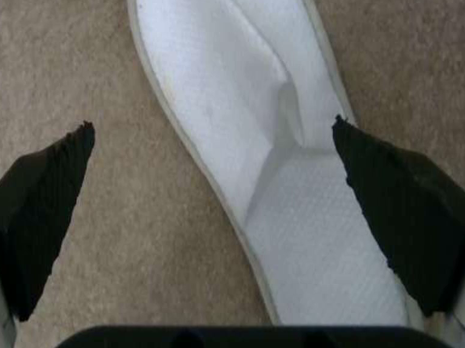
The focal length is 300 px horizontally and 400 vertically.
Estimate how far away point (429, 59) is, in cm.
17.7
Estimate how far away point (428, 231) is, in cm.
7.8
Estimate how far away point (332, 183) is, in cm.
18.4
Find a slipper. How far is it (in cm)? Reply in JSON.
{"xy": [234, 49], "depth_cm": 17.5}
